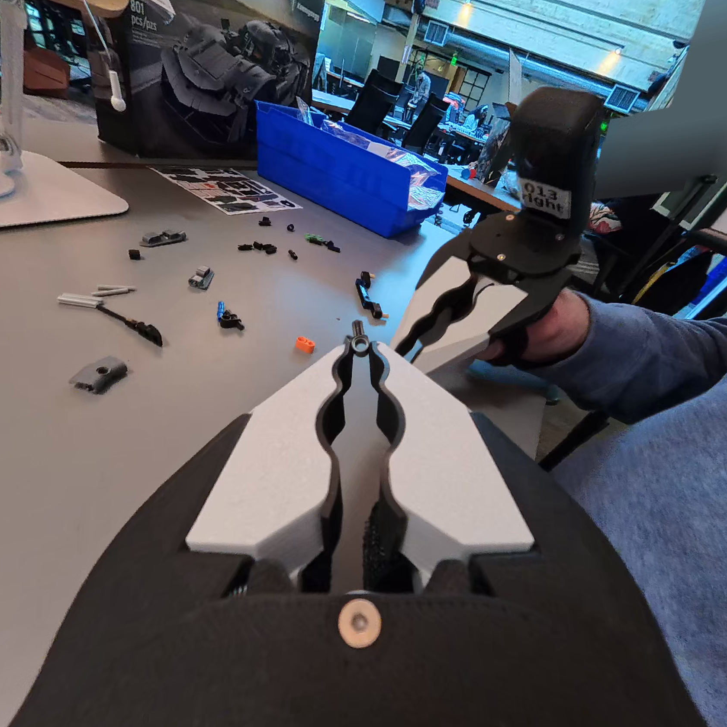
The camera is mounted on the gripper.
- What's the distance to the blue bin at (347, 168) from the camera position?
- about 21.6 in
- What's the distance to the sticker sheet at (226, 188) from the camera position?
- about 20.6 in
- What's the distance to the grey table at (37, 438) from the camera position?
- about 6.6 in
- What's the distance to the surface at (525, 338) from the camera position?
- about 9.9 in
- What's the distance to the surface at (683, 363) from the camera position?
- about 12.7 in
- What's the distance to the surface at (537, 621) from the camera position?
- about 1.9 in
